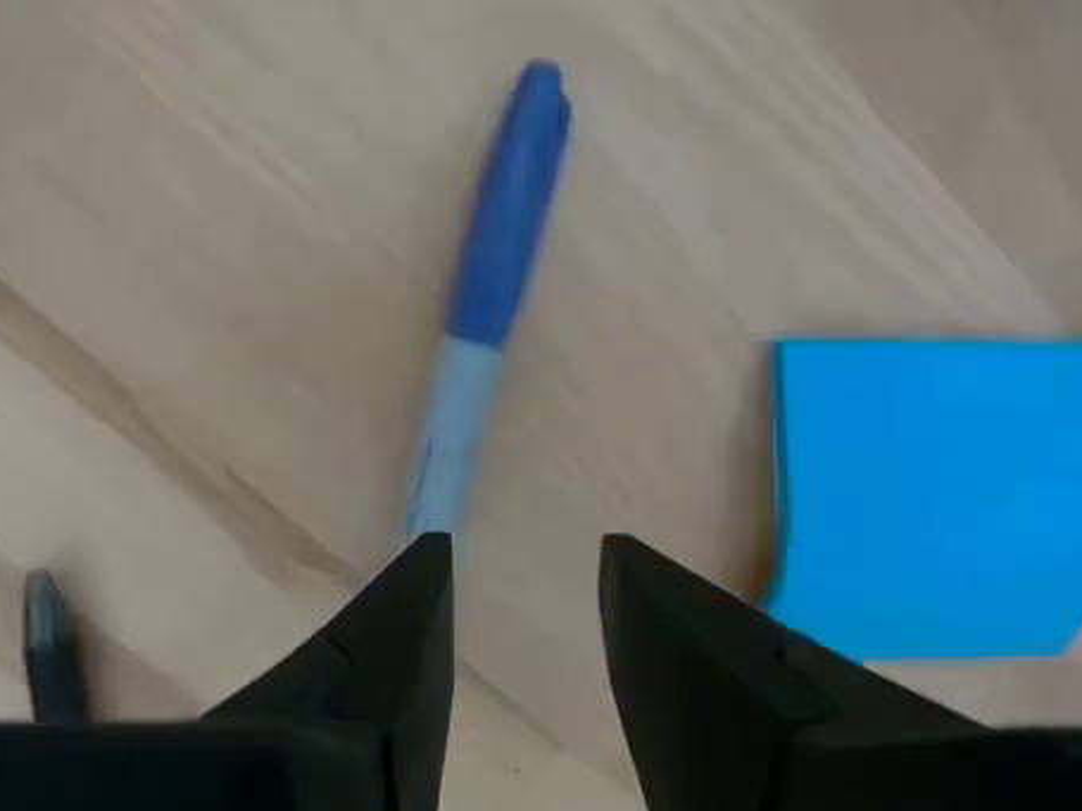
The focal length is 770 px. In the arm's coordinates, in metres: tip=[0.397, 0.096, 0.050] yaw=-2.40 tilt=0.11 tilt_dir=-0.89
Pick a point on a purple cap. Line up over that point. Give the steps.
Purple cap: pixel (488, 262)
Going straight down, the gripper lands at: (496, 455)
Error right in the image ≈ -0.002 m
Error up in the image ≈ 0.040 m
Image right, in the arm's axes = (cos(yaw), sin(yaw)) = (cos(-2.40), sin(-2.40)) = (-0.737, -0.675)
Image up, in the arm's axes = (-sin(yaw), cos(yaw)) = (0.675, -0.737)
Move = error right × image right + error up × image up = -0.002 × (-0.737, -0.675) + 0.040 × (0.675, -0.737) = (0.028, -0.028) m
Goal = tip + move = (0.397, 0.096) + (0.028, -0.028) = (0.425, 0.068) m
Length of the move = √(0.028² + (-0.028)²) = 0.040 m
Lined up already (within 0.02 m)? 0.040 ≥ 0.02, so no
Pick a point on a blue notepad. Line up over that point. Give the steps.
Blue notepad: pixel (959, 486)
Going straight down, the gripper lands at: (496, 455)
Error right in the image ≈ 0.098 m
Error up in the image ≈ -0.006 m
Image right, in the arm's axes = (cos(yaw), sin(yaw)) = (cos(-2.40), sin(-2.40)) = (-0.737, -0.675)
Image up, in the arm's axes = (-sin(yaw), cos(yaw)) = (0.675, -0.737)
Move = error right × image right + error up × image up = 0.098 × (-0.737, -0.675) + (-0.006) × (0.675, -0.737) = (-0.076, -0.062) m
Goal = tip + move = (0.397, 0.096) + (-0.076, -0.062) = (0.321, 0.034) m
Length of the move = √((-0.076)² + (-0.062)²) = 0.098 m
Lined up already (within 0.02 m)? 0.098 ≥ 0.02, so no
